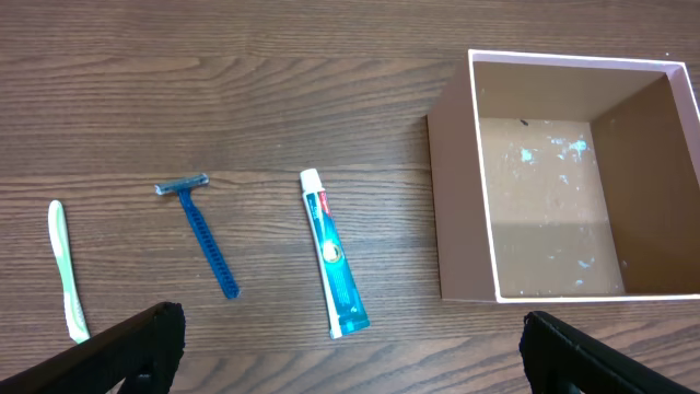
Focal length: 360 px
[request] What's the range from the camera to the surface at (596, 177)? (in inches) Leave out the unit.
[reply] 14.4
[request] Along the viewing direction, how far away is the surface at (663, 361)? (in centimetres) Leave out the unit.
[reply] 32.4
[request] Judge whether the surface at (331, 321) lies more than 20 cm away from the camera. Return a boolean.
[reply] true
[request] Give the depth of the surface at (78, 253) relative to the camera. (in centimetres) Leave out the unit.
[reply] 29.3
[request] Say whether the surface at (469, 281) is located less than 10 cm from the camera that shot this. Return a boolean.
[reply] false
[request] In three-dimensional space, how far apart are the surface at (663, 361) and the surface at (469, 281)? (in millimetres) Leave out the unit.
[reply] 231
